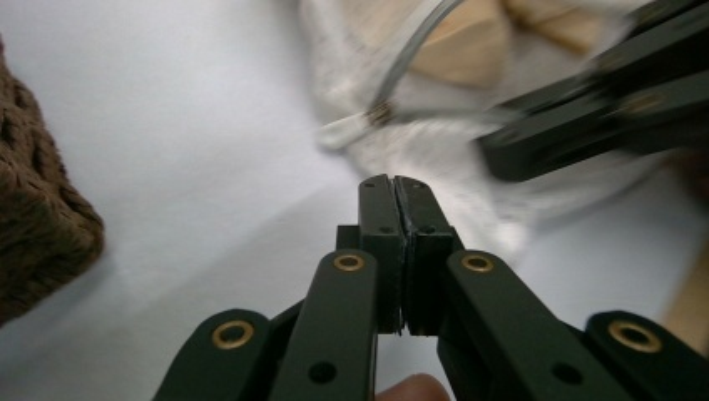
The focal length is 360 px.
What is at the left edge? a brown woven basket
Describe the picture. A black gripper with closed jaws points over a white surface toward a whitish mesh bag holding pale wooden pieces, with another black gripper at the right and a brown woven object at the left.
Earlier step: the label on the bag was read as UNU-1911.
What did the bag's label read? The bag's label read UNU-1911.
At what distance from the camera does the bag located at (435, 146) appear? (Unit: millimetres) 139
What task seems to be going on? Grippers appear to be handling a white mesh bag with wooden pieces inside.
